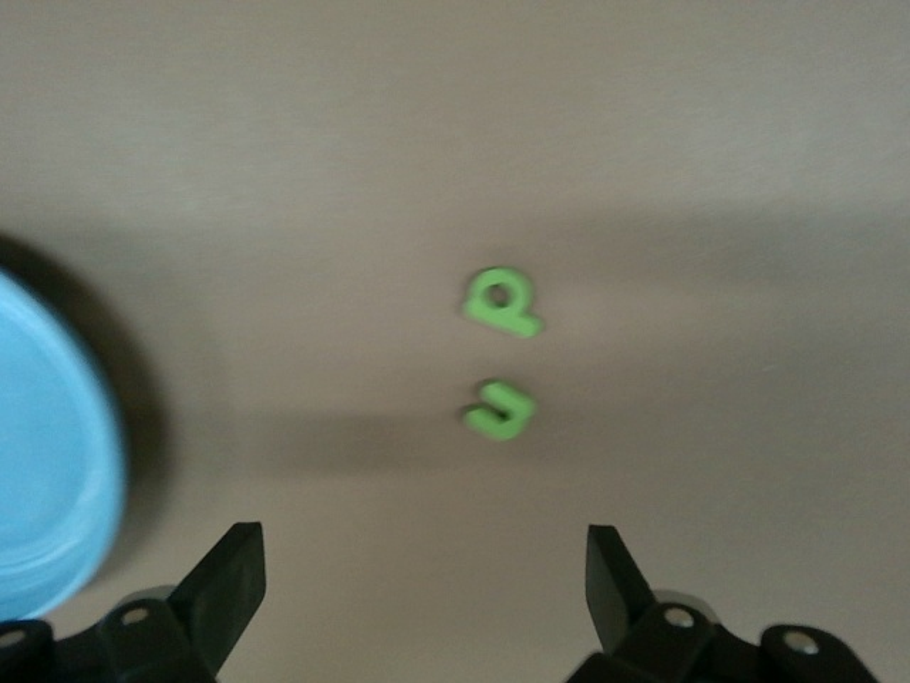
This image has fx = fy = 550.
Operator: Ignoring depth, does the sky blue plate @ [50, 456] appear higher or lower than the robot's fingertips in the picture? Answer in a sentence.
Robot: In the picture, the sky blue plate @ [50, 456] appears higher than the robot's fingertips.
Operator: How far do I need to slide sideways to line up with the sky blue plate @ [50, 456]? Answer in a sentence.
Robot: My estimate is 7.2 in left.
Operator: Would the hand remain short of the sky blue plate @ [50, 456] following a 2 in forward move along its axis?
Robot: yes
